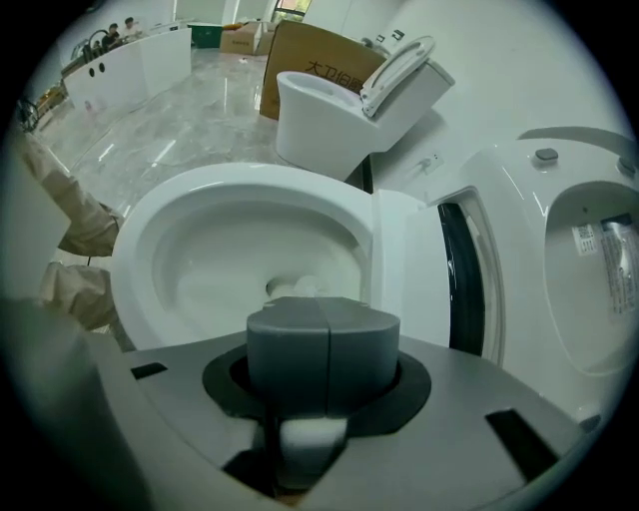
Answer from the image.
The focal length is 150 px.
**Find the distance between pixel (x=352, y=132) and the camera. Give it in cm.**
51.8 cm

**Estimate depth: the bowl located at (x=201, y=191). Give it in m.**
0.173 m

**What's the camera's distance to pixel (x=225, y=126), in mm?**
672 mm

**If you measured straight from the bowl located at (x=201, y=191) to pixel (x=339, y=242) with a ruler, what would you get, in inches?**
10.9 in

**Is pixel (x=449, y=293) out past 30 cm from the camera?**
No

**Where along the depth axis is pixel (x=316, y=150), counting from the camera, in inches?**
25.1 in

